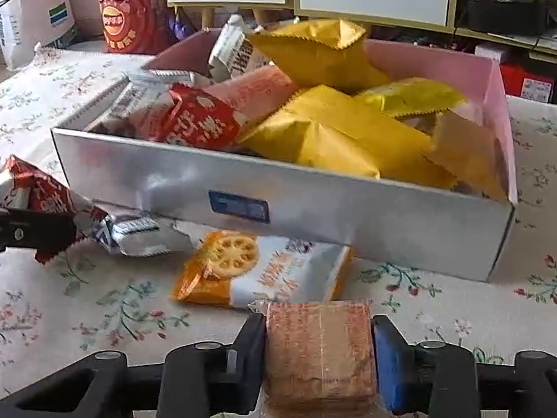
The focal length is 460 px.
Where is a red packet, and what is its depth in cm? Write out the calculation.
Pixel: (199, 122)
Opposite edges: (170, 112), (239, 132)
Size in the image = √((239 − 170)² + (132 − 112)²) = 72 px
Physical size ≈ 4.0 cm
Depth = focal length × physical size ÷ size in the image = 460 × 4.0 ÷ 72 = 25.6 cm
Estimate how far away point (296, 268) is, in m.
0.199
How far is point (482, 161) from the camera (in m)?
0.204
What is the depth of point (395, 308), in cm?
19.9
